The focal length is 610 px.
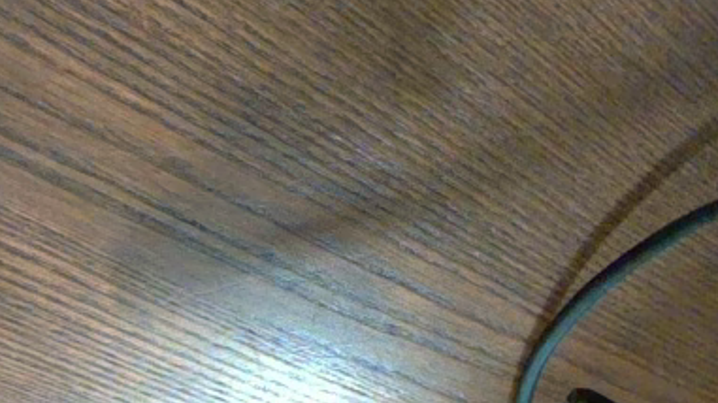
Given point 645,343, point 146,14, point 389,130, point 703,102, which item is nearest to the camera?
point 146,14

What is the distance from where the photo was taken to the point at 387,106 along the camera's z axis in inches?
4.79

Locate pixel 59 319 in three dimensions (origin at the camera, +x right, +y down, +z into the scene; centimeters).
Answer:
(-6.0, 2.4, 11.6)

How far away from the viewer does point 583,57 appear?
5.19 inches

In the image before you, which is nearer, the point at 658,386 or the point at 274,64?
the point at 274,64

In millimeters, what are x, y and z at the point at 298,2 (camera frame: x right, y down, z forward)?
(-11, -36, 109)

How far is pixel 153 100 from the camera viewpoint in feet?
0.350

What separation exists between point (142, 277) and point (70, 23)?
0.050 meters

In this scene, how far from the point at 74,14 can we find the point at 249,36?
0.099ft

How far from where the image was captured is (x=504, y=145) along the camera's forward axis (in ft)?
0.438

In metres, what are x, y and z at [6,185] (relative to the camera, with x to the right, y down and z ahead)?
(-0.064, -0.003, 0.103)

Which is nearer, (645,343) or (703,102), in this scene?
(703,102)

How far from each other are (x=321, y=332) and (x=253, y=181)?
4.0 centimetres

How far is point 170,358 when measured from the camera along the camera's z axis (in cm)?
12.7

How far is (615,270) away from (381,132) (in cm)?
7.2

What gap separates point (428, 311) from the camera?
0.472 ft

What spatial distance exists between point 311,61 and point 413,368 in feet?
0.254

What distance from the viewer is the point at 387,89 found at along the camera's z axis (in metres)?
0.120

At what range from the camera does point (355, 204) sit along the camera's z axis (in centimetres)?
12.8

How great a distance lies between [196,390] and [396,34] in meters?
0.086

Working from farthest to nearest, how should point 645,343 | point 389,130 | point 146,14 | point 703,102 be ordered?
point 645,343, point 703,102, point 389,130, point 146,14

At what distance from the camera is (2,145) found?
101mm

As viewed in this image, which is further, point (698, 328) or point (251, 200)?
point (698, 328)
